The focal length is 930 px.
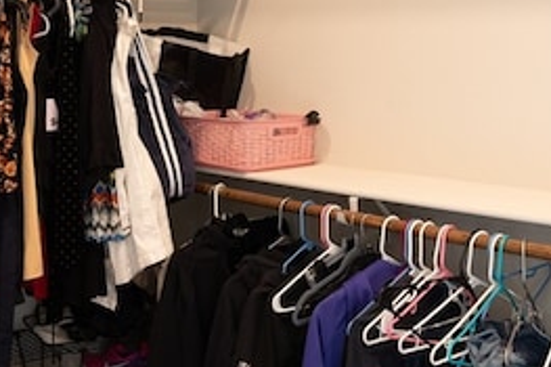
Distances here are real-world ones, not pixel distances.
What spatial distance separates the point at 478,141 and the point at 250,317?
78 centimetres

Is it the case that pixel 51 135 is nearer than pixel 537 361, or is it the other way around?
pixel 537 361

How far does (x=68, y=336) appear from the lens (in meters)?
2.84

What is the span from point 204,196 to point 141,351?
608mm

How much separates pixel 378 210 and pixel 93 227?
31.1 inches

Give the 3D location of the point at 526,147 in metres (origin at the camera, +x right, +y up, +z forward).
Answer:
(0.63, 0.09, 2.38)

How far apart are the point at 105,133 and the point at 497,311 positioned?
1087mm

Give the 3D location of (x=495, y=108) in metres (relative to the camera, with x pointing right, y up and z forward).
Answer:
(0.57, 0.20, 2.44)

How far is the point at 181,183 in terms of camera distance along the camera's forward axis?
247 centimetres

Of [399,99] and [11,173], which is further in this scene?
[399,99]

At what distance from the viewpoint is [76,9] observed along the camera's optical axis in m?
2.31

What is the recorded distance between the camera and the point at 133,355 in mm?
2768

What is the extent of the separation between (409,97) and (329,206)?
1.73 ft

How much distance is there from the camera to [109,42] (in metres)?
2.30

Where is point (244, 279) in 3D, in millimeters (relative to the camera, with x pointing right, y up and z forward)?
(-80, -238, 2339)

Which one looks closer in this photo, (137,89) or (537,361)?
(537,361)

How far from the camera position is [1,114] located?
2.16m

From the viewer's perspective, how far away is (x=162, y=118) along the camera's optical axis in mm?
2424

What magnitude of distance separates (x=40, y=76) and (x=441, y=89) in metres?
1.07

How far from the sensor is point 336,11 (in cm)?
279

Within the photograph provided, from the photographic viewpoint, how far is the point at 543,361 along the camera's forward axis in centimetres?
193
